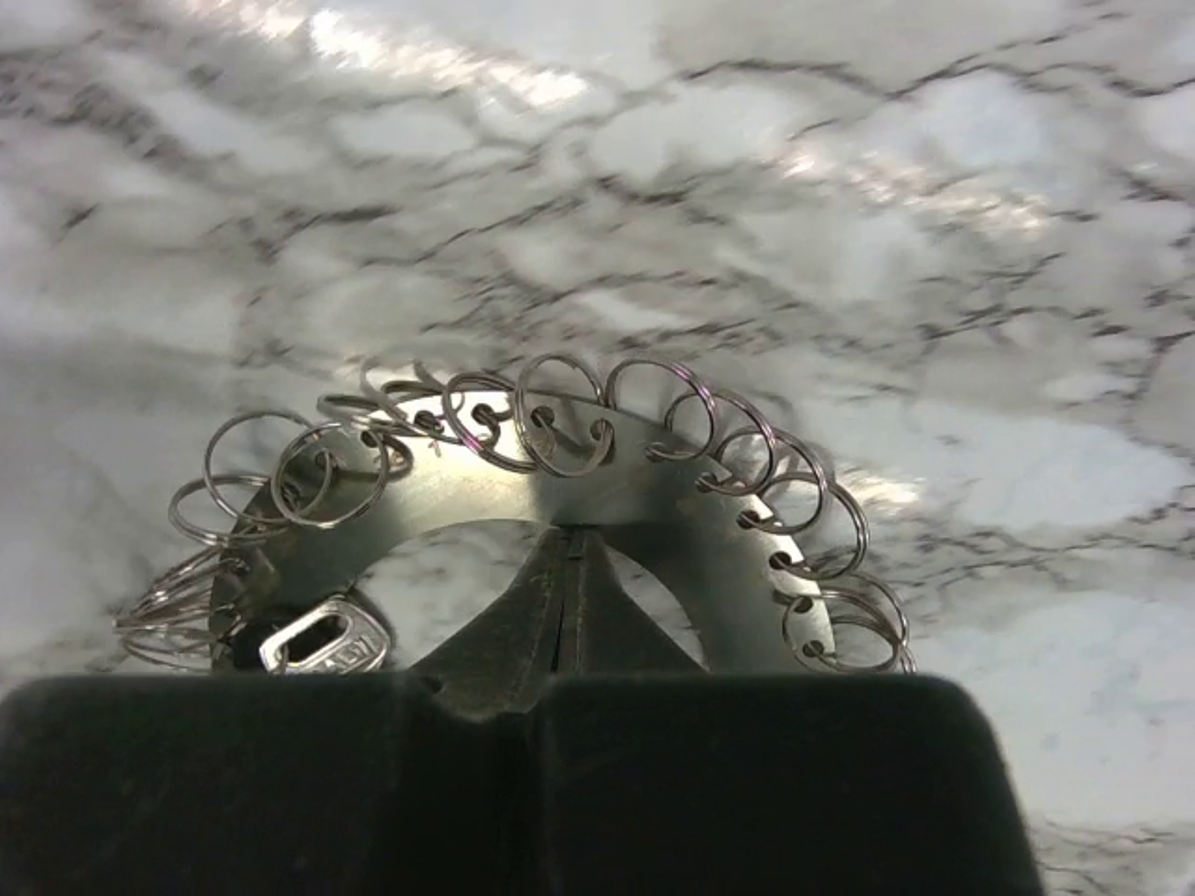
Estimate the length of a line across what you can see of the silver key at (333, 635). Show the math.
Actual size ≈ 2.5 cm
Opposite edges: (271, 635), (389, 635)
Apparent size = 389 − 271 = 118 px
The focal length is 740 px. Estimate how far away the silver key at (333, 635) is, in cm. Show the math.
Distance from the camera = focal length × actual size / apparent size = 740 × 2.5 / 118 = 15.7 cm
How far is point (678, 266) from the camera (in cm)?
13.1
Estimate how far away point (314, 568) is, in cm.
15.4
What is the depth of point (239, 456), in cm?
14.8
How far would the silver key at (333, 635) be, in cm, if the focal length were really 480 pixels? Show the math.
Distance from the camera = focal length × actual size / apparent size = 480 × 2.5 / 118 = 10.2 cm
